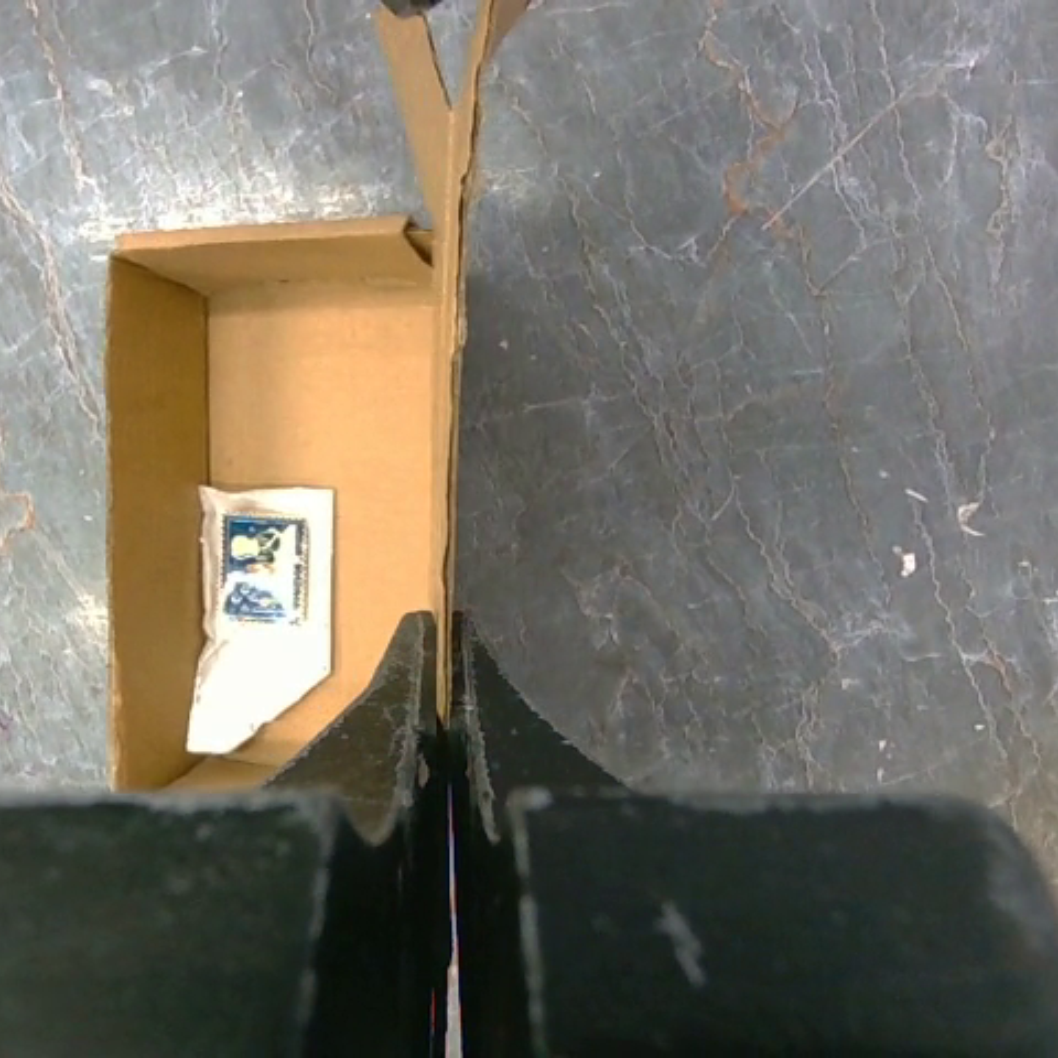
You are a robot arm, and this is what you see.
How long is it, the small packet located at (x=270, y=538)? Roughly is fine.
Answer:
It measures roughly 3 inches.
Before I pick it up, is the small packet located at (x=270, y=538) wider than 3 inches? True or false?
Answer:
False.
Estimate the camera's range to the cardboard located at (x=285, y=353). Roughly is fine.
Answer:
The camera is 12 inches from the cardboard located at (x=285, y=353).
